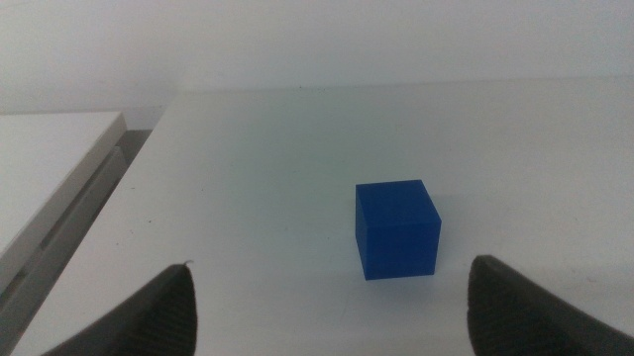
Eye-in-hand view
> How much space is there between your fingertips and the pale grey ledge in mm?
418 millimetres
> Tell me the distance from the camera to the blue cube. I need it in mm.
290 millimetres
> Where does the blue cube sit laterally compared with the fingertips in mm?
Right 48 millimetres
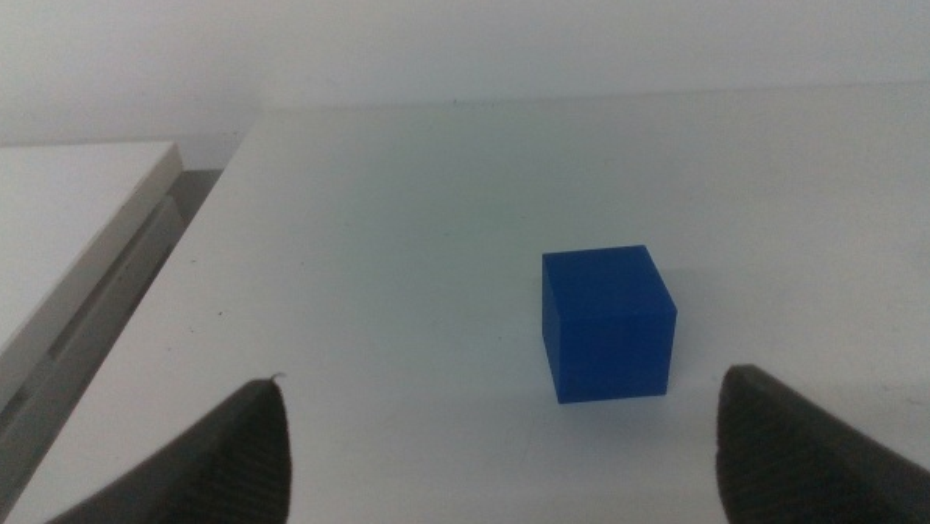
> How much space is there between your fingertips and the pale ledge in mm?
407 millimetres
> Tell me the distance from the camera to the blue cube. I need it in mm.
291 millimetres
> Where does the blue cube sit laterally compared with the fingertips in mm?
Right 49 millimetres
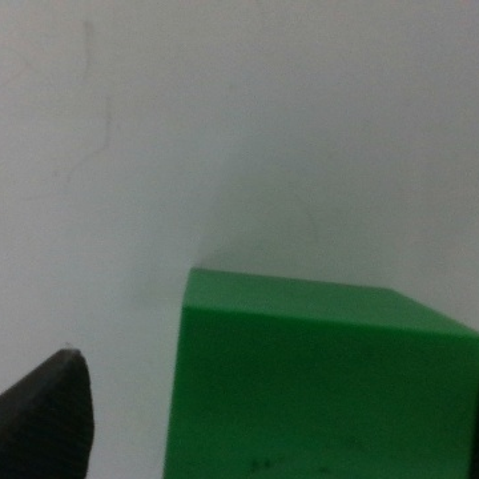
> How much space is there between your fingertips and the green cube at (322,379) in mm?
20 millimetres
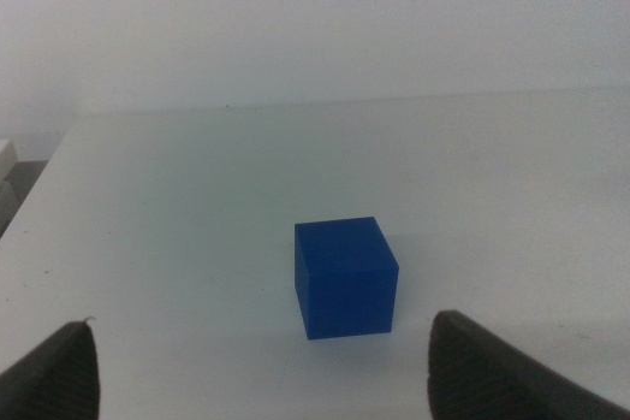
> How much space is there between your fingertips and the blue cube in mm?
178 millimetres
